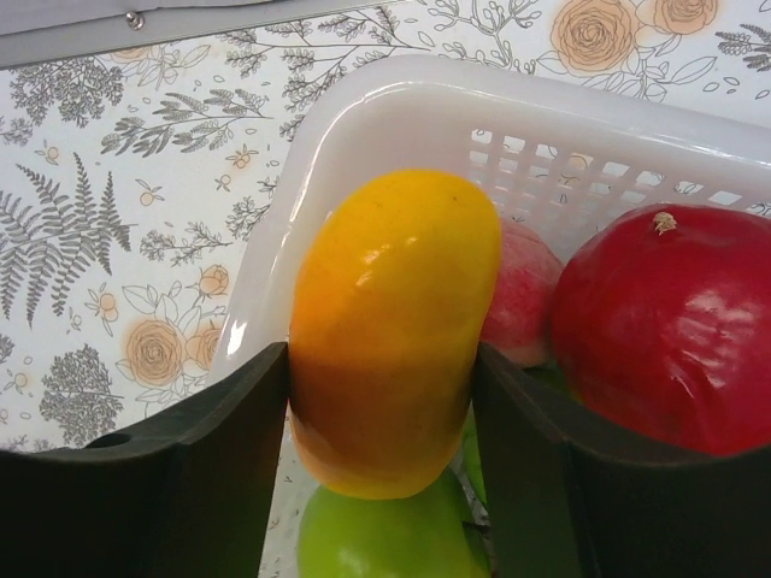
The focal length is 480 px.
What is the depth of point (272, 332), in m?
0.152
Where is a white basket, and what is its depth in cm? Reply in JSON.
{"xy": [566, 157], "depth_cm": 14.3}
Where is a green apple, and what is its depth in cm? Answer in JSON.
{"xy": [416, 536], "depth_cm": 16.8}
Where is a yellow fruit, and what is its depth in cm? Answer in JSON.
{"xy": [398, 276], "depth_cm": 10.6}
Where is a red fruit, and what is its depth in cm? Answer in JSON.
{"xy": [663, 304], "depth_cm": 11.5}
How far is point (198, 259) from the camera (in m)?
0.271
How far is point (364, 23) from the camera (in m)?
0.250
